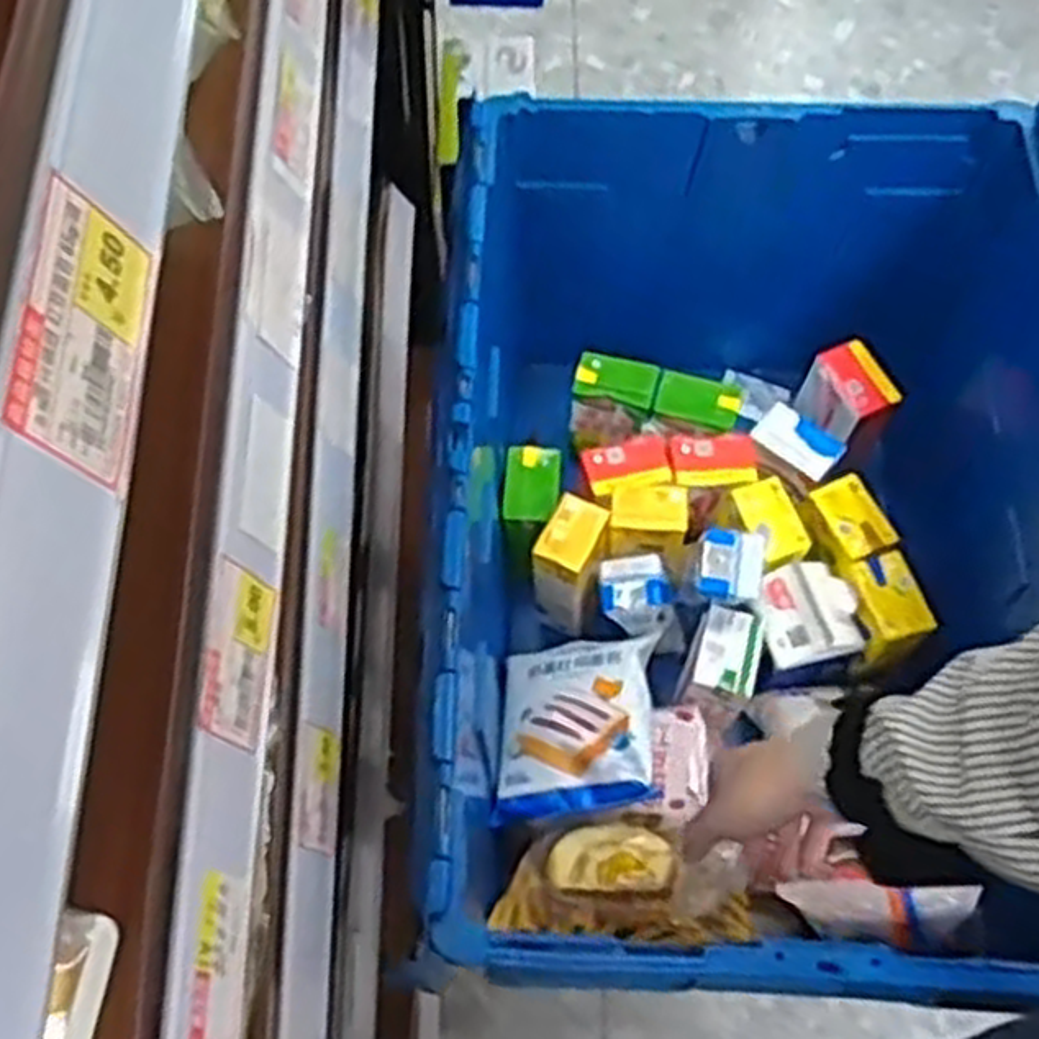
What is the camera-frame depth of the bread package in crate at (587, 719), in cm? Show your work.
Opposite edges: (576, 641), (576, 817)
Real span across the view ≈ 12.8 cm
Span in the image = 817 - 641 = 176 px
Focal length ≈ 1160 px
Depth = focal length × real span / span in the image = 1160 × 12.8 / 176 = 84.4 cm
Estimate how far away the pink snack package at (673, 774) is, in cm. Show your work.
Opposite edges: (684, 705), (674, 826)
Real span across the view ≈ 8.5 cm
Span in the image = √((684 - 674)² + (826 - 705)²) = 121 px
Depth = focal length × real span / span in the image = 1160 × 8.5 / 121 = 81.5 cm
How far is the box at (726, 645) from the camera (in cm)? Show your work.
Opposite edges: (738, 609), (718, 691)
Real span across the view ≈ 6.0 cm
Span in the image = √((738 - 718)² + (691 - 609)²) = 84 px
Depth = focal length × real span / span in the image = 1160 × 6.0 / 84 = 82.9 cm
